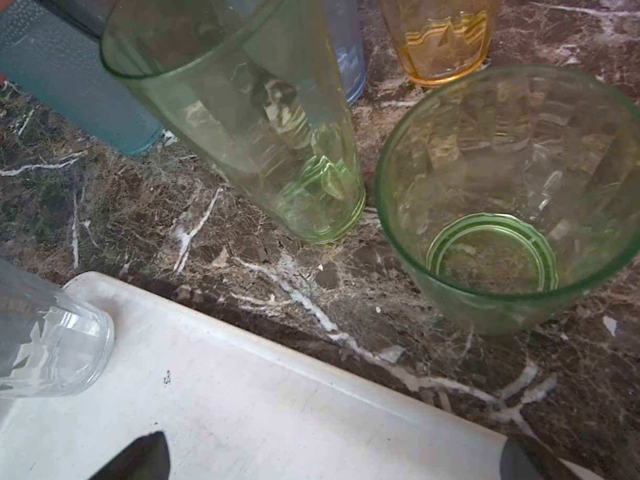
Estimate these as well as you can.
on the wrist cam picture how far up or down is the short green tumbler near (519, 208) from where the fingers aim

up 0.024 metres

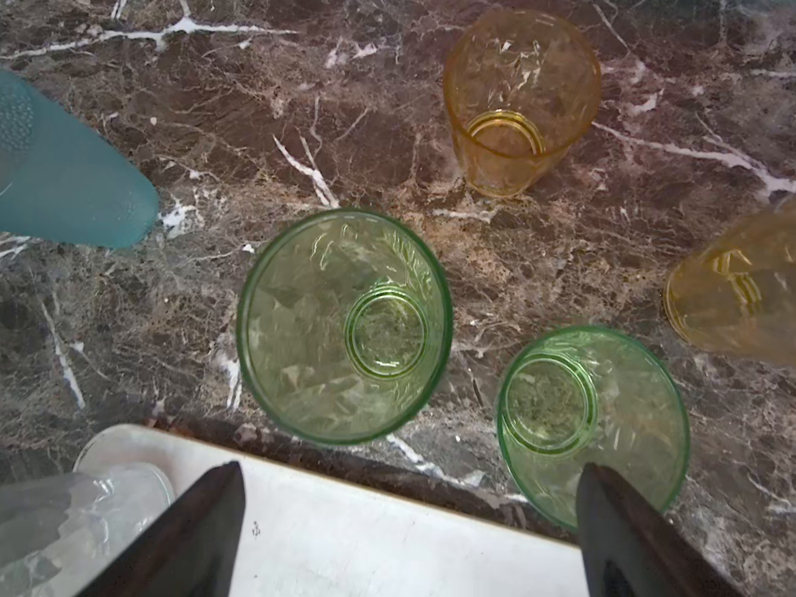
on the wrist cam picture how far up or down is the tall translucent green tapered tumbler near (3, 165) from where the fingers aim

up 0.026 metres

